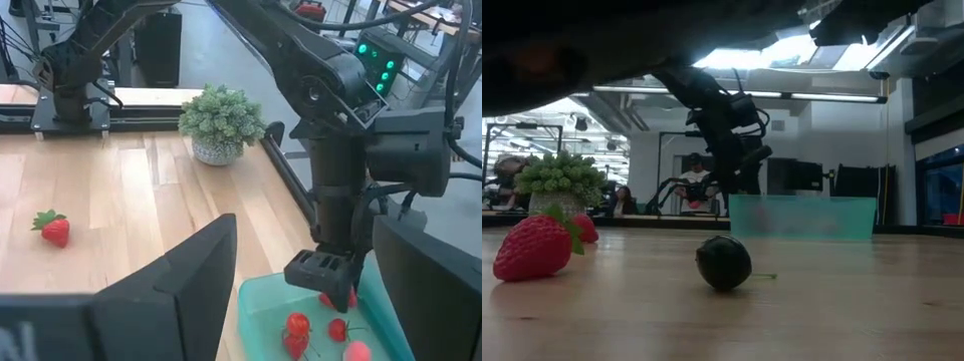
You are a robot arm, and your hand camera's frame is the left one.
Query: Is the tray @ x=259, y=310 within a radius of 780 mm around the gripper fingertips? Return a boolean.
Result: true
